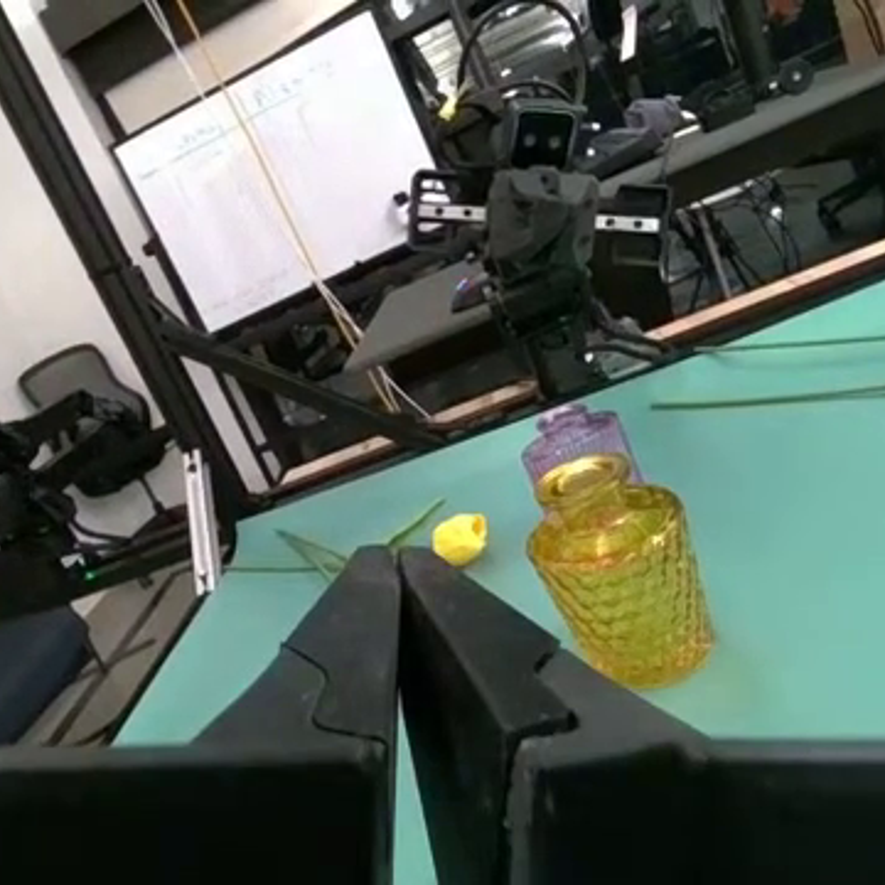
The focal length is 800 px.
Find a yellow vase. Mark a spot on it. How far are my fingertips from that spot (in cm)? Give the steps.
Where the fingertips would meet: at (408, 577), depth ≈ 10.9 cm
Yellow vase: at (608, 539), depth ≈ 36.5 cm
Ahead = object depth - fingertip depth = 36.5 - 10.9 = 25.6 cm
Right of the fingertips ≈ 11.6 cm
Down from the fingertips ≈ 2.7 cm
Distance = sqrt(ahead^2 + right^2 + down^2) = sqrt(25.6^2 + 11.6^2 + 2.7^2) = 28.2 cm
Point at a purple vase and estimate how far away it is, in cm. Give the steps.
Location: (581, 431)
Opposite edges: (531, 444), (625, 442)
Size in pixels = sqrt((625 - 531)^2 + (444 - 442)^2) = 94 px
True size ≈ 5.8 cm
Depth = focal length * true size / size in pixels = 800 * 5.8 / 94 = 49.4 cm
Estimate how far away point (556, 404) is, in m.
0.766
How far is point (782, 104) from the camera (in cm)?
105.8
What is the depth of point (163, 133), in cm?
391.6
